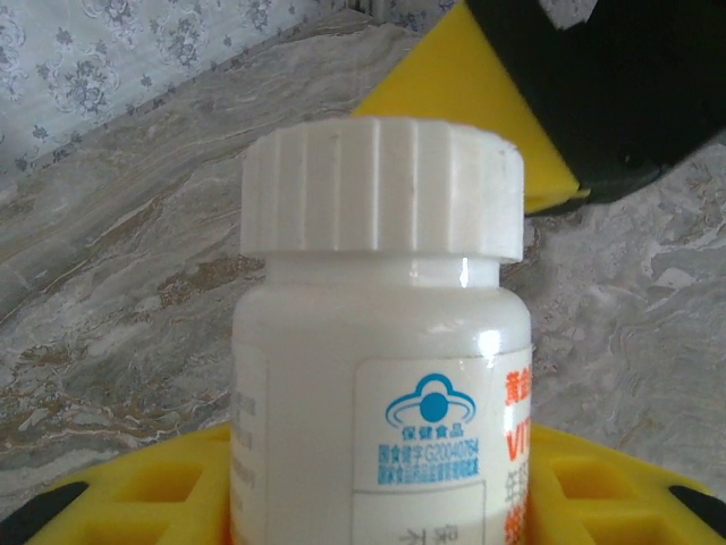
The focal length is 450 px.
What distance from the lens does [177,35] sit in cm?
46.8

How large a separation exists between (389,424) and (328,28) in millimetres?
643

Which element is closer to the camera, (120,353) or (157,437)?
(157,437)

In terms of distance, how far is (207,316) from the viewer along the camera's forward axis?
0.312 m

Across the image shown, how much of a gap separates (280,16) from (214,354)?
0.478 meters

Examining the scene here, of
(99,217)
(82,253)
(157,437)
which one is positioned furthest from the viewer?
(99,217)

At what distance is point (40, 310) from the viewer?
307mm

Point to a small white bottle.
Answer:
(380, 376)

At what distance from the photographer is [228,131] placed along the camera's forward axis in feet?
1.454

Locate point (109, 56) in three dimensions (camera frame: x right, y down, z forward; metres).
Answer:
(-0.248, -0.208, 0.422)

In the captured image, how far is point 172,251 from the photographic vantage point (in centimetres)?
34.5

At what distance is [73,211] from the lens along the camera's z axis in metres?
0.366

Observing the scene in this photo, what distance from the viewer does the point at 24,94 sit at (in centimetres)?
37.9

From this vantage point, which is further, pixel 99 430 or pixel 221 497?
pixel 99 430

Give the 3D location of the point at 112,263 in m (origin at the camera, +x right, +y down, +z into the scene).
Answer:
(-0.194, -0.007, 0.335)

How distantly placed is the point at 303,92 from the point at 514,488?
0.499m

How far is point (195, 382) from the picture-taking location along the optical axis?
0.924ft

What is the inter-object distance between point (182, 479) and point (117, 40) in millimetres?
483
